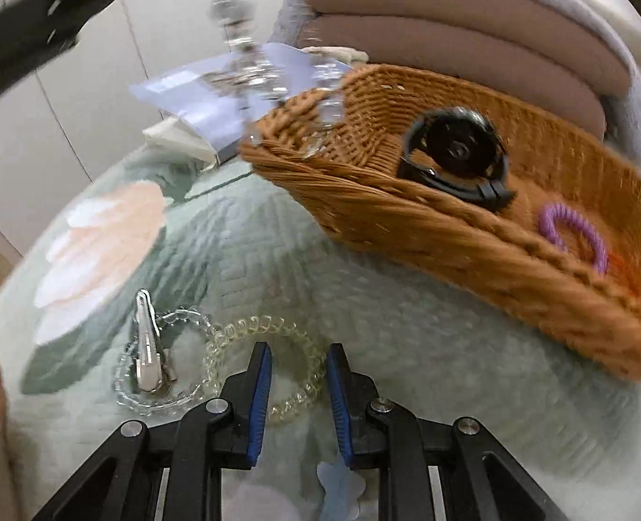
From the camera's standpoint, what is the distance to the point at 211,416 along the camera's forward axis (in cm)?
6.8

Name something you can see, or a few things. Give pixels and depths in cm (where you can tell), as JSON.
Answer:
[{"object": "clear bead bracelet", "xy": [127, 394]}, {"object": "clear coil hair tie", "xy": [226, 332]}, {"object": "purple coil tie", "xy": [575, 234]}, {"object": "black watch", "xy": [454, 155], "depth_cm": 14.7}, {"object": "pale blue clip", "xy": [337, 496], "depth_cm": 8.0}]

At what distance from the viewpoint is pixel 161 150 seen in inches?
10.56

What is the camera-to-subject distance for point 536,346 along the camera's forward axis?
109 millimetres

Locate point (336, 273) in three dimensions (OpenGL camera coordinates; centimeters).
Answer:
(0.8, -0.7, -14.5)

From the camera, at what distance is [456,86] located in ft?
0.59

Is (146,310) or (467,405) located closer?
(467,405)

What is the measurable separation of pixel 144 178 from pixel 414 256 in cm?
25.0

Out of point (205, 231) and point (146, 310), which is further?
point (205, 231)

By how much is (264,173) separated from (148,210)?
14.7 centimetres

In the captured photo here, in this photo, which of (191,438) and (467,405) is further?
(467,405)

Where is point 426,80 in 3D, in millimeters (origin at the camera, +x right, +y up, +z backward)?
(89, 148, -190)

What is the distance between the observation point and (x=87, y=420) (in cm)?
9.5

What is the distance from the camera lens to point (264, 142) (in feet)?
0.35

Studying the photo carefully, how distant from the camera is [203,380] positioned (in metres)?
0.11

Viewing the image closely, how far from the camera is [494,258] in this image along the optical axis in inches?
2.85

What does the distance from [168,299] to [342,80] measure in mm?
175

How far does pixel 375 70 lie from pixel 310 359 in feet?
0.70
